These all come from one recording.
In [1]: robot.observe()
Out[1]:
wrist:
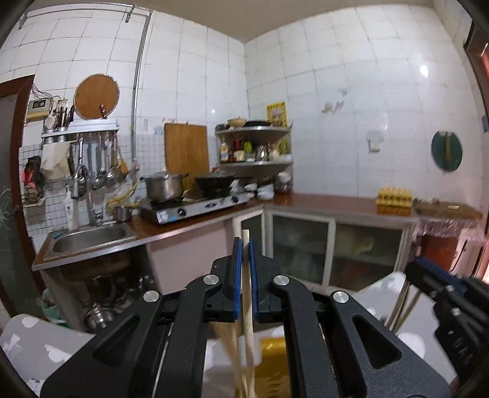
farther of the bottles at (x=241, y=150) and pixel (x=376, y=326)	The bottles at (x=241, y=150).
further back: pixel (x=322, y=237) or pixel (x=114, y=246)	Pixel (x=322, y=237).
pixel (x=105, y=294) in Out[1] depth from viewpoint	0.91 metres.
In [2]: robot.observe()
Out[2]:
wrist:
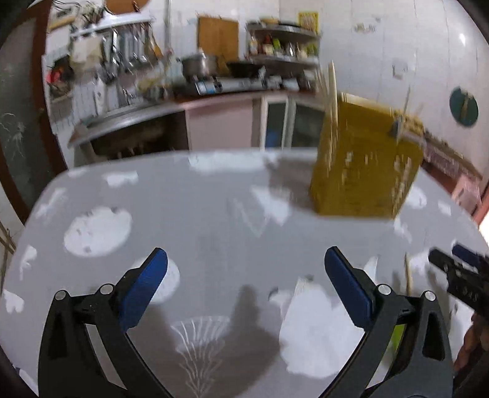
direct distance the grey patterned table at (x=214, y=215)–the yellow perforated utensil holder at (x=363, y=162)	0.21 metres.
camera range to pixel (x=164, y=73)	1.12 metres.
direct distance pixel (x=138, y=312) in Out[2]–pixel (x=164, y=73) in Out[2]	1.54 metres.
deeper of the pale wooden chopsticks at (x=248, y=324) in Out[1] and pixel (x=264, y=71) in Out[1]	Pixel (x=264, y=71) in Out[1].
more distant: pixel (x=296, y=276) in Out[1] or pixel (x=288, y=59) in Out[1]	Pixel (x=288, y=59) in Out[1].
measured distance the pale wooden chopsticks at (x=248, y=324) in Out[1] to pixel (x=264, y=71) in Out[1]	2.37 metres.
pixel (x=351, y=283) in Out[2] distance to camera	0.07 metres.
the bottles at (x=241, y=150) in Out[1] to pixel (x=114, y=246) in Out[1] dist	1.41 metres.
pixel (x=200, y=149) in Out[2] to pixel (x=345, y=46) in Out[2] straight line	1.69 metres.
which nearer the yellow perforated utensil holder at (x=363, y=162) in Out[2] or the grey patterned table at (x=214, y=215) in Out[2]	The yellow perforated utensil holder.
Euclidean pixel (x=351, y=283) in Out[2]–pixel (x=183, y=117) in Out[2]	1.04 metres.
